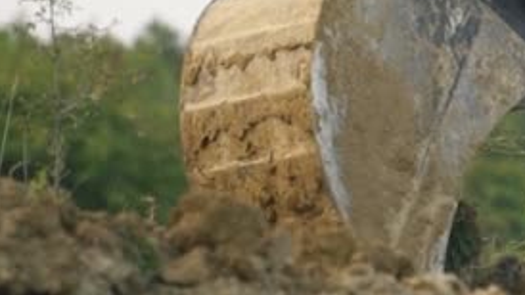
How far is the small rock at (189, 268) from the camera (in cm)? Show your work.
Edge pixels: (161, 278), (209, 260)
Actual size ≈ 9.1 cm
Size in the image = √((209 − 161)² + (278 − 260)²) = 51 px
Focal length ≈ 5770 px
Distance from the camera = focal length × actual size ÷ size in the image = 5770 × 9.1 ÷ 51 = 1029.5 cm
